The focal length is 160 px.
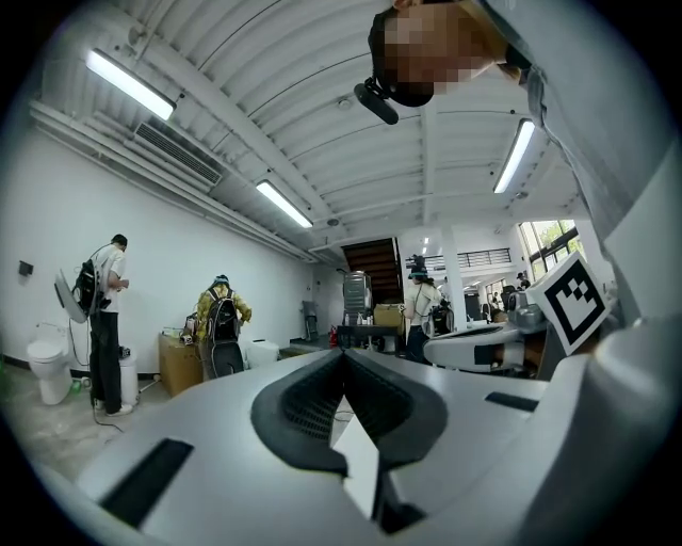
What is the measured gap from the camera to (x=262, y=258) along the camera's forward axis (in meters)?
3.208

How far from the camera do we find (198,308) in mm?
1258

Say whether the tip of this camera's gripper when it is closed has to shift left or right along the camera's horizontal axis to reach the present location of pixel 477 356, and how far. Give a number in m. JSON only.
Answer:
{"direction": "right", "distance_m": 0.120}

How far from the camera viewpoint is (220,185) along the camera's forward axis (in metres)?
1.954

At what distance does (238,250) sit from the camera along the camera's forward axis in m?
2.681

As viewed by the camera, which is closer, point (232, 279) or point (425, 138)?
point (425, 138)

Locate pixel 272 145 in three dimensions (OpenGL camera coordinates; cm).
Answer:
(-78.3, 144.2, -146.7)

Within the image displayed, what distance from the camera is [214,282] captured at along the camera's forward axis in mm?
1471

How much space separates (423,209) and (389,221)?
77.5 centimetres

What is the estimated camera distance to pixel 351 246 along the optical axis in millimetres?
3960

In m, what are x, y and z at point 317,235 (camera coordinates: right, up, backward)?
(-0.558, 0.857, -3.634)

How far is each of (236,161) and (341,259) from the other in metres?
3.611

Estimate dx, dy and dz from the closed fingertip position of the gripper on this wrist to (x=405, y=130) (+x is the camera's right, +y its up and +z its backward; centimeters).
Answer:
(68.7, 158.6, -122.4)

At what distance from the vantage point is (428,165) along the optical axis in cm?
157.6

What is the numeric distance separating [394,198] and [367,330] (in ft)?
7.321

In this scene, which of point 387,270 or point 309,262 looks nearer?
point 387,270

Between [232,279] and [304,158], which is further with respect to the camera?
[232,279]

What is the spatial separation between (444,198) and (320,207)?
84.52 inches

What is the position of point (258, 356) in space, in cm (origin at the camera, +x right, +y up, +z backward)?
(-143.0, -146.5, -241.4)

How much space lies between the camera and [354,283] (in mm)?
3482

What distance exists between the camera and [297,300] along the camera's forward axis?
4.140m

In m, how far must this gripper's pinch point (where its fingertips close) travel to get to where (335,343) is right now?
3.736

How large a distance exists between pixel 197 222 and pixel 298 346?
320.1 centimetres

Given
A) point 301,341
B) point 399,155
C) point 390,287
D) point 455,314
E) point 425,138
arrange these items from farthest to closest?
point 390,287, point 301,341, point 455,314, point 399,155, point 425,138

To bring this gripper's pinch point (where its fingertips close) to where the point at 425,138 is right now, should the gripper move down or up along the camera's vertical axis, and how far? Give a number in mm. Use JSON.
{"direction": "up", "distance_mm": 1465}

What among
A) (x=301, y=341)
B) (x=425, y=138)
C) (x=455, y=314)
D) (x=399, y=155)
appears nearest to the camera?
(x=425, y=138)

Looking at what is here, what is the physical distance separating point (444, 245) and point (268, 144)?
317.7cm
